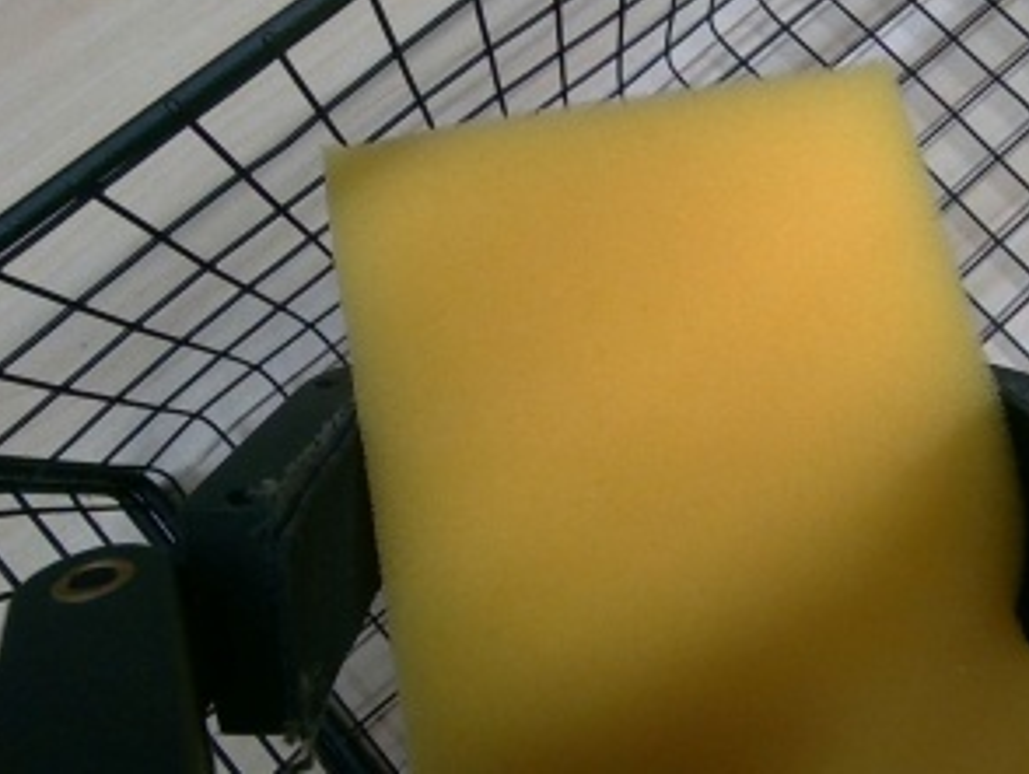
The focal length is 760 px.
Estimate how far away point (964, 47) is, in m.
0.166
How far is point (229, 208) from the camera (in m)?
0.158
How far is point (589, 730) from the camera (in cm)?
7.2
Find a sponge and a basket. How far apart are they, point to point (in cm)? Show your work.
Sponge: at (670, 443), depth ≈ 7.8 cm
Basket: at (127, 159), depth ≈ 8.2 cm
Gap across the image ≈ 6.6 cm
Depth gap = 8.2 − 7.8 = 0.4 cm
Straight-line distance = √(gap across the image² + depth gap²) = √(6.6² + 0.4²) = 6.6 cm
